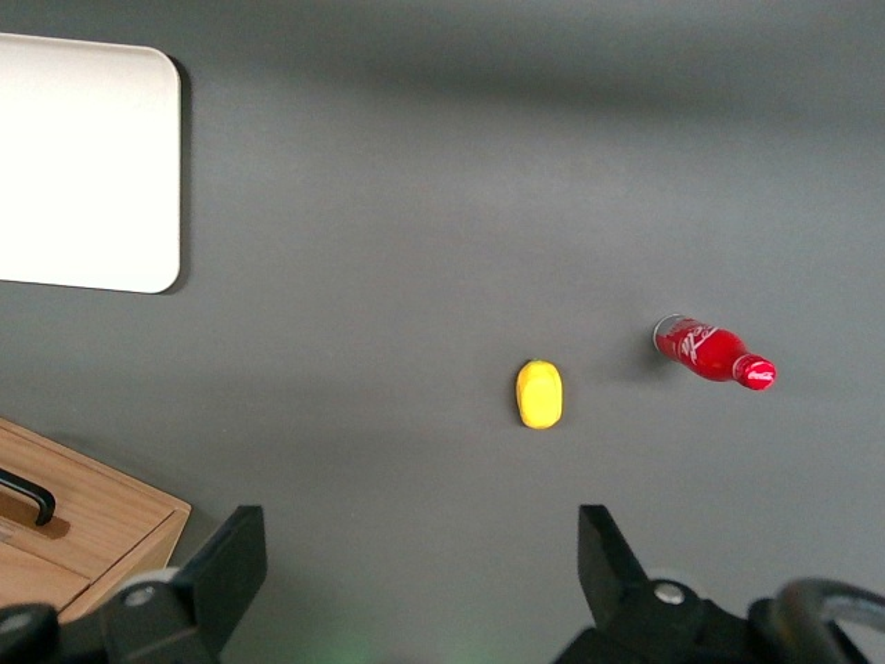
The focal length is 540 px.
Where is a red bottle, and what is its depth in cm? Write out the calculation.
Position in the image: (711, 352)
Endpoints: (706, 378), (723, 330)
Span in the image = √((723 - 706)² + (378 - 330)²) = 51 px
Physical span ≈ 4.9 cm
Distance from the camera = focal length × physical span / span in the image = 540 × 4.9 / 51 = 51.9 cm
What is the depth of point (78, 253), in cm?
60.3
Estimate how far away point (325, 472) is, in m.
0.648
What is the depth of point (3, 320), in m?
0.618
